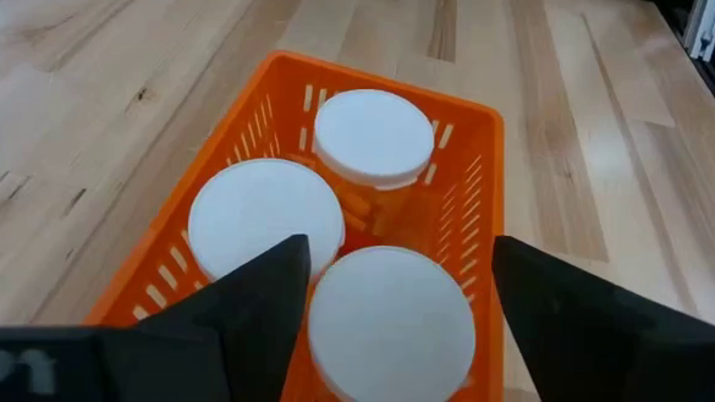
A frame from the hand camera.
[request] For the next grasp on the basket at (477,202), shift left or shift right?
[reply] right
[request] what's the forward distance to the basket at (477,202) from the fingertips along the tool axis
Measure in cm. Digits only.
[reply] 5.7
